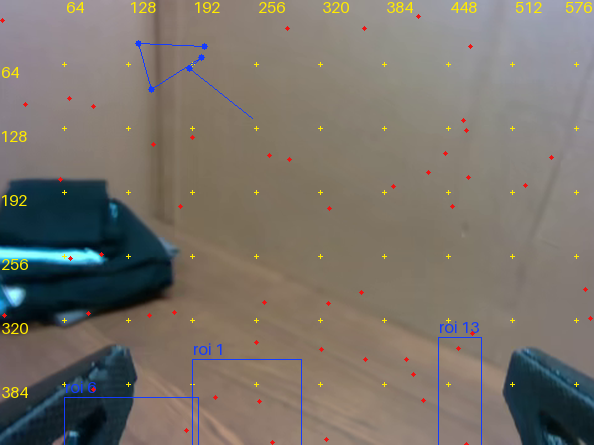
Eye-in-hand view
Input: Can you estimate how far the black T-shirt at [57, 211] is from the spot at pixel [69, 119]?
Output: 33.2 centimetres
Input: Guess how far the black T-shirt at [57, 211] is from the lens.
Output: 70.7 centimetres
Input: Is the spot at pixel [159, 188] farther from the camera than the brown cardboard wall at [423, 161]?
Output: Yes
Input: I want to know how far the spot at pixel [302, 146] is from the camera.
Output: 79.8 centimetres
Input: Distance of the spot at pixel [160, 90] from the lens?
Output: 103.3 centimetres
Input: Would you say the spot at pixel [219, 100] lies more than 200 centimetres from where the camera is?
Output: No
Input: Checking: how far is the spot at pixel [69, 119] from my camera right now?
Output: 93.5 centimetres
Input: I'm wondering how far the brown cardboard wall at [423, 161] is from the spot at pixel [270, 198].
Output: 34.5 centimetres
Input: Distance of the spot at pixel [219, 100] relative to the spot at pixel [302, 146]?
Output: 25.1 centimetres
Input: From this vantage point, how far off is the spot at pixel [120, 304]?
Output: 68.8 centimetres
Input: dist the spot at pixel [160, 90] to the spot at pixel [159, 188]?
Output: 25.8 centimetres
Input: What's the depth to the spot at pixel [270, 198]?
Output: 87.1 centimetres
